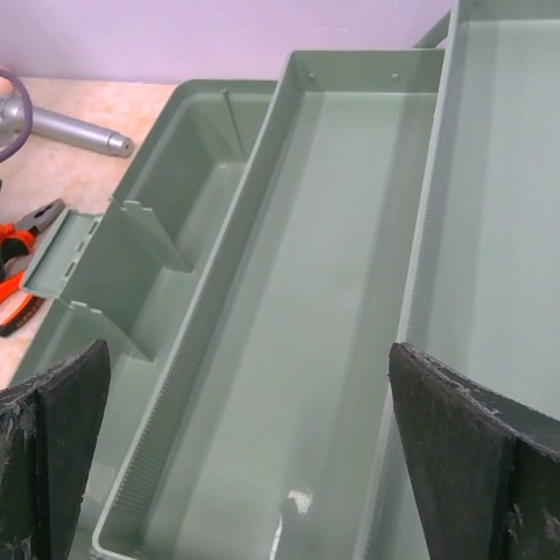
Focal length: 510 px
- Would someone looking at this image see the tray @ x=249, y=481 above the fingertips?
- no
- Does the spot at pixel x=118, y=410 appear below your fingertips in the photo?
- yes
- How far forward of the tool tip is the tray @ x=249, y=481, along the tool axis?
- 0.7 in
